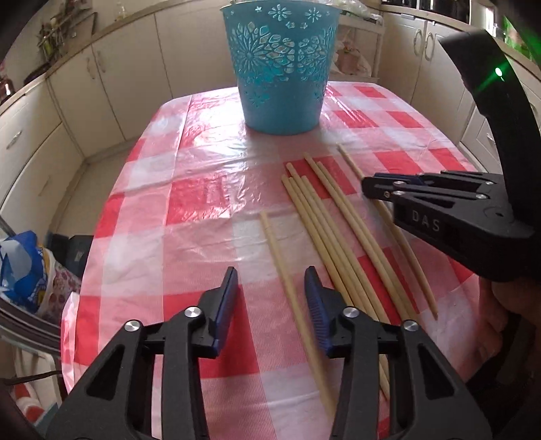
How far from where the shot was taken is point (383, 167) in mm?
195

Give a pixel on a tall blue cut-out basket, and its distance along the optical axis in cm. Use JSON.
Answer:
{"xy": [281, 85], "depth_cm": 17.6}

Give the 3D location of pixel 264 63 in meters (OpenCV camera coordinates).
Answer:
(-0.004, -0.150, 0.158)

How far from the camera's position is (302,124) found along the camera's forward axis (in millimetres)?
224

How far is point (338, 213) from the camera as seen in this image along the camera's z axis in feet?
0.526

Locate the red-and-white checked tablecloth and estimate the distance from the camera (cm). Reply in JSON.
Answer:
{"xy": [189, 203], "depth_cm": 16.9}

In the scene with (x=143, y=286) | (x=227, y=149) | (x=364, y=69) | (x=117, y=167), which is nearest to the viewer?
(x=143, y=286)

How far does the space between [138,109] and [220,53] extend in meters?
0.521

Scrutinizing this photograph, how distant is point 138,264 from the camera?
0.430 feet

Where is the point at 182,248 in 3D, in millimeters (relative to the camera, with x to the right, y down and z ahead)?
(-63, 21, 142)

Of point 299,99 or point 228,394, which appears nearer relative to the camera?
point 228,394

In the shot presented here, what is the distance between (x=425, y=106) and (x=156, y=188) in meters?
1.016

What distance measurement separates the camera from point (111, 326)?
0.322 ft

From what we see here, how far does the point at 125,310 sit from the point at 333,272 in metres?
0.145

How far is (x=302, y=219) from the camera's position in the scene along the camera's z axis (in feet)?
0.514

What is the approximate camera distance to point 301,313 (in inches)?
4.49

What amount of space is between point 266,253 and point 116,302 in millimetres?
116

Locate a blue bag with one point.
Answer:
(20, 264)

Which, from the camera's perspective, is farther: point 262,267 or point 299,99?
point 299,99

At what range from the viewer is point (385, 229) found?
0.149 m
